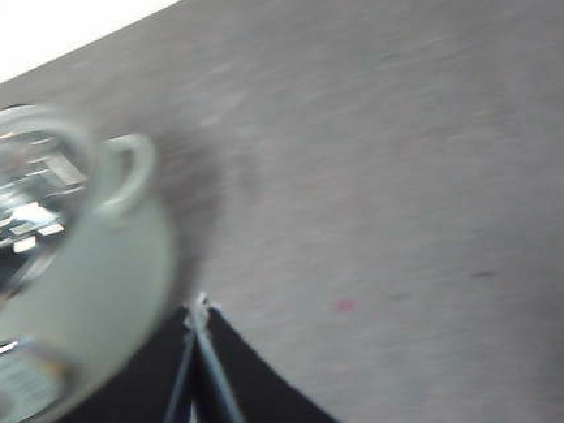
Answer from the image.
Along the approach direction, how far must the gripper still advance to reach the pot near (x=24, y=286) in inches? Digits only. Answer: 7.9
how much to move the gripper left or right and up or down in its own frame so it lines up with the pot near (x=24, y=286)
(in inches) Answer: left by 4.2, then down by 4.1
